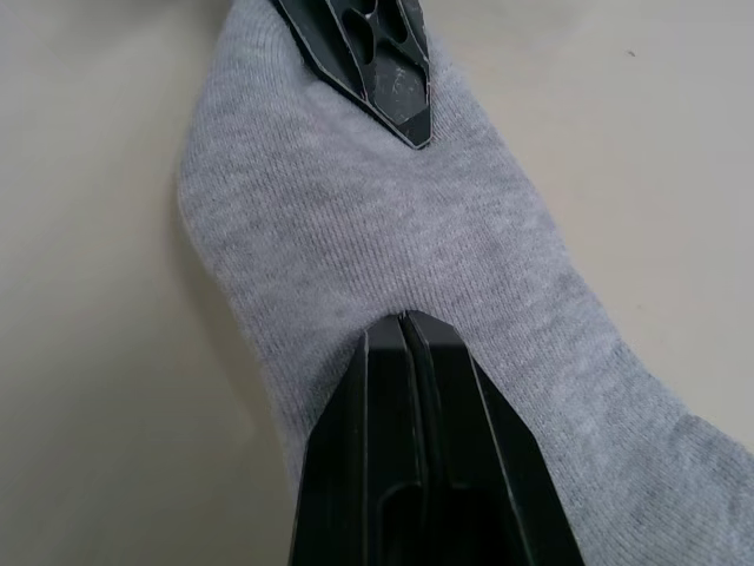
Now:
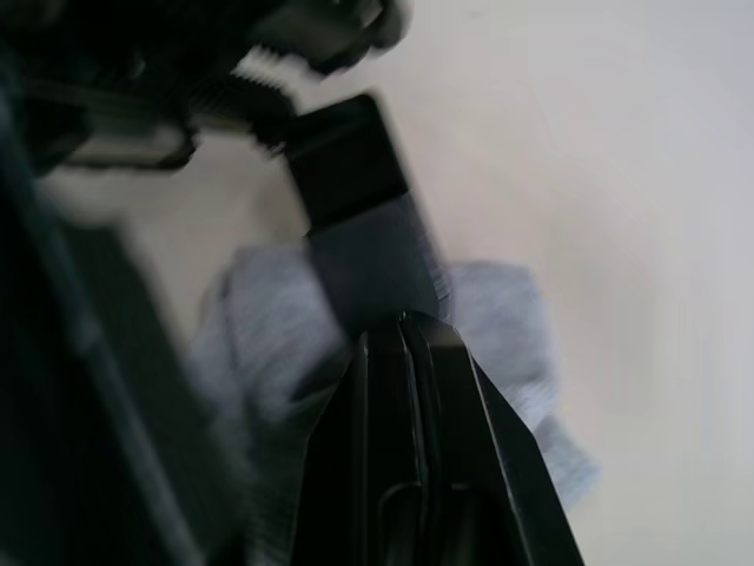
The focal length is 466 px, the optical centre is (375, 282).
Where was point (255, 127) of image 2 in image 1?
moved
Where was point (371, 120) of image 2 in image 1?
moved
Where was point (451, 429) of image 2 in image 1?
on the gripper
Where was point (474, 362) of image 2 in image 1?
on the gripper
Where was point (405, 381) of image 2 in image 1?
on the gripper
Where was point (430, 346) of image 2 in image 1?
on the gripper
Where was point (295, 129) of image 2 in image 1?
moved
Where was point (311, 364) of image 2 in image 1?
moved
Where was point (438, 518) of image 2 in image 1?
on the gripper
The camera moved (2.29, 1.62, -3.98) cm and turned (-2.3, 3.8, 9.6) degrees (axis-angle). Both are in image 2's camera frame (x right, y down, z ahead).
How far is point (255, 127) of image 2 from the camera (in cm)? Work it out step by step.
Match in image 1: it moved, so can't triangulate
Estimated depth ≈ 11.1 cm
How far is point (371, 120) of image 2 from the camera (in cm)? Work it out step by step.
Match in image 1: it moved, so can't triangulate
Estimated depth ≈ 11.4 cm
